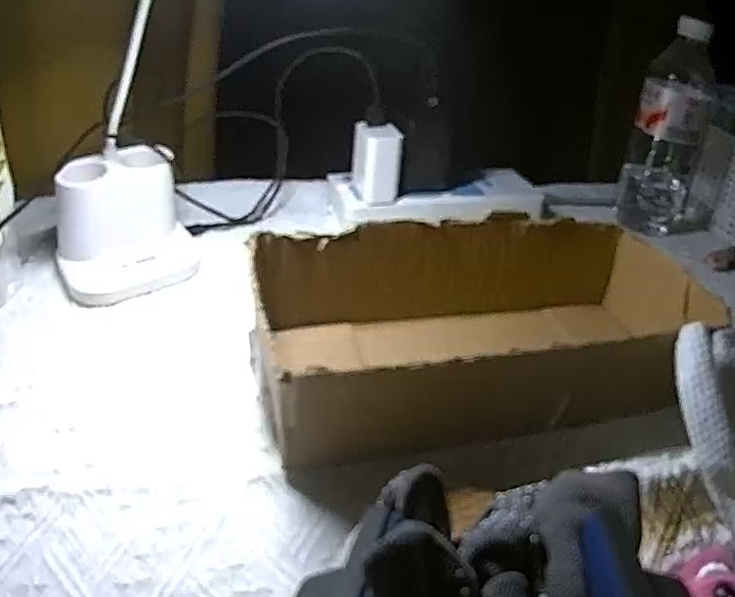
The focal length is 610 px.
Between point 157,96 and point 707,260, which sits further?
point 157,96

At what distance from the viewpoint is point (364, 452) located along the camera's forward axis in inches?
11.21

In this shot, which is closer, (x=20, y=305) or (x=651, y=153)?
(x=20, y=305)

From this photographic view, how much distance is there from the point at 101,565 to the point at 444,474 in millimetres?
171

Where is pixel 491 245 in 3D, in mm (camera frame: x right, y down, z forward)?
(79, -35, 384)

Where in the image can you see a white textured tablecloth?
[32,528]

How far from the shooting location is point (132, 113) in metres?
0.585

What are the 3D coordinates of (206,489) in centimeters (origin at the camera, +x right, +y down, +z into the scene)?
(-7.9, 8.7, 26.9)

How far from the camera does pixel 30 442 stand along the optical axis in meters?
0.278

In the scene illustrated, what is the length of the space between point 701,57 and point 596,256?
25.3cm

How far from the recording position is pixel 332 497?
271 millimetres

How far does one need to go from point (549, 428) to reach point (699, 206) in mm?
436

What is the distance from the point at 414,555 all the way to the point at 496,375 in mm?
182

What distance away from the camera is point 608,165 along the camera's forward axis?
3.751 feet

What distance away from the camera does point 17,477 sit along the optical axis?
25.8cm

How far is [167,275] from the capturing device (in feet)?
1.333

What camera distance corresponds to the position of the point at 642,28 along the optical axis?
0.976m
